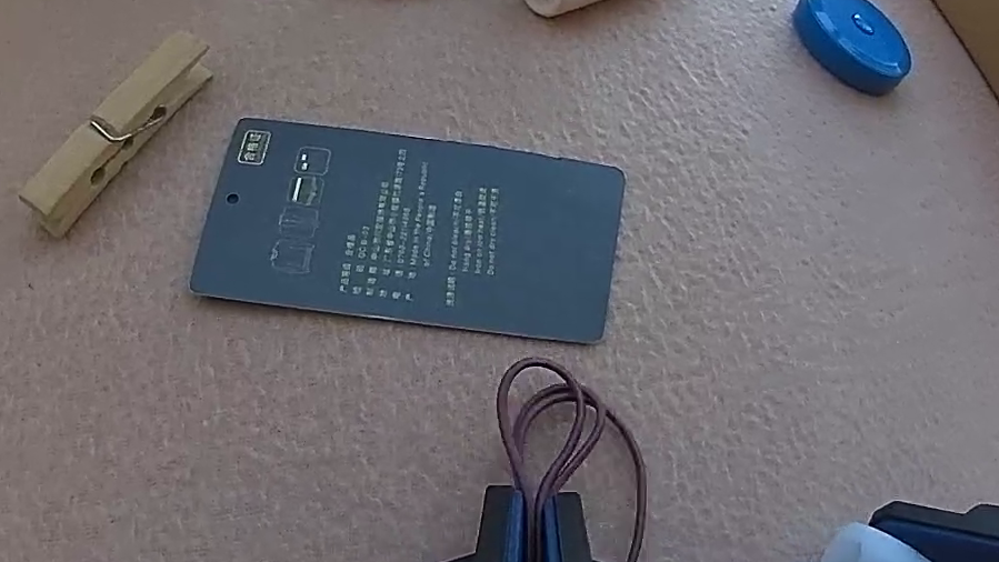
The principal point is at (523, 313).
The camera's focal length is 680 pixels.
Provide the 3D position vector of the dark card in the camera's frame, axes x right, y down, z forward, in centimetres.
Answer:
-4.6, -2.4, 14.8
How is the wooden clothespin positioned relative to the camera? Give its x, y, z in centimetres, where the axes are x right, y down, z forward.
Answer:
-8.6, -6.1, 13.9
